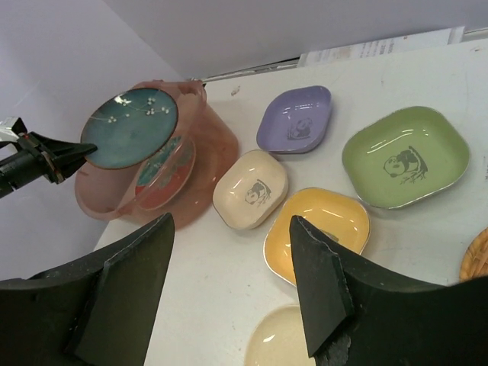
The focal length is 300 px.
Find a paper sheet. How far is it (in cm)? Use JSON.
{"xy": [381, 47], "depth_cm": 57.1}
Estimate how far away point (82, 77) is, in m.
0.798
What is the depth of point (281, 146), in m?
0.587
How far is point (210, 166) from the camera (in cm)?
65.7
